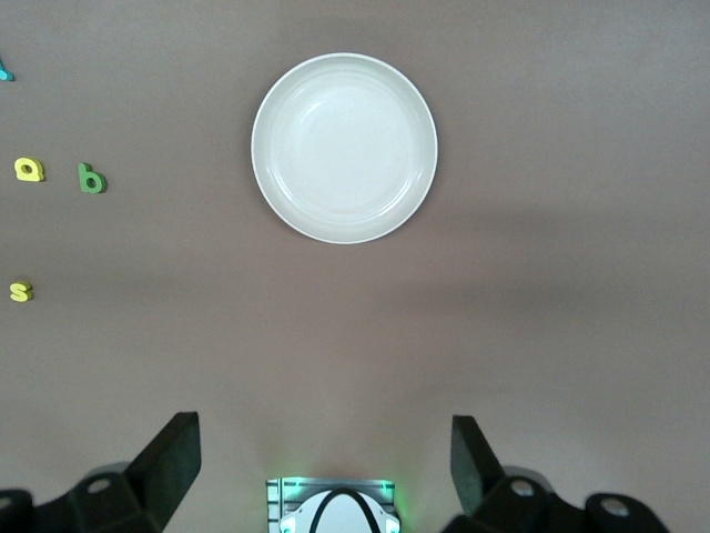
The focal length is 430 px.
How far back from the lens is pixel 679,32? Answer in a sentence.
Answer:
Pixel 679,32 sits 44.0 centimeters from the camera.
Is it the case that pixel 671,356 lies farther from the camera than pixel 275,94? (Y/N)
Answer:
Y
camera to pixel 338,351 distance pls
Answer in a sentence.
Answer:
Measured from the camera, pixel 338,351 is 56.4 centimeters away.
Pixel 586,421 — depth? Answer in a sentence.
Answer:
The depth of pixel 586,421 is 60.6 centimeters.
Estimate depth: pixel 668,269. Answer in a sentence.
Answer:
Judging by eye, pixel 668,269 is 52.7 centimeters from the camera.
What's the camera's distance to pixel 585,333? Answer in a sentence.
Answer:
Along the camera's viewing axis, pixel 585,333 is 55.8 centimeters out.
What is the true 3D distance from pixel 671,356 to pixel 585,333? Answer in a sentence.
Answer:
The estimated distance from pixel 585,333 to pixel 671,356 is 12.8 centimeters.
